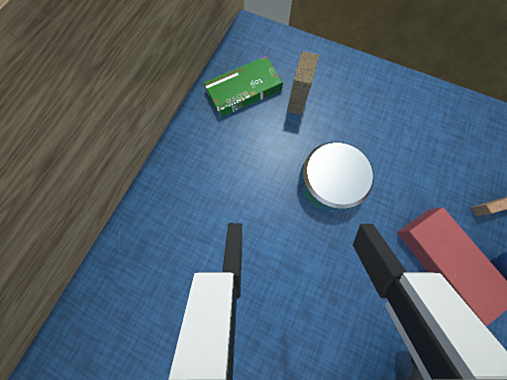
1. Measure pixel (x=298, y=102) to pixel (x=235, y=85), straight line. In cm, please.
9.4
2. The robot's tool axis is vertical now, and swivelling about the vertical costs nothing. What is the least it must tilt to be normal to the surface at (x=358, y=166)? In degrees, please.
0
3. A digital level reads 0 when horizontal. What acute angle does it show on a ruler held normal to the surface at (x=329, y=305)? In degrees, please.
90
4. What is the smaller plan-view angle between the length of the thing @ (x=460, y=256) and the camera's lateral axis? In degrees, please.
58
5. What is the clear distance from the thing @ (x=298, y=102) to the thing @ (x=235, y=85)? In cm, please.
1.5
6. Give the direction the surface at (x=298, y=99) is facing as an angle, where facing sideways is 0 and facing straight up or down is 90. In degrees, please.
0
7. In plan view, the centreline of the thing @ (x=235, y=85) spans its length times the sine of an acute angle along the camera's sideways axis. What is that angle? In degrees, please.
68
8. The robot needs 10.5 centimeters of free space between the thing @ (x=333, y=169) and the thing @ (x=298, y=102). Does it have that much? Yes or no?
no
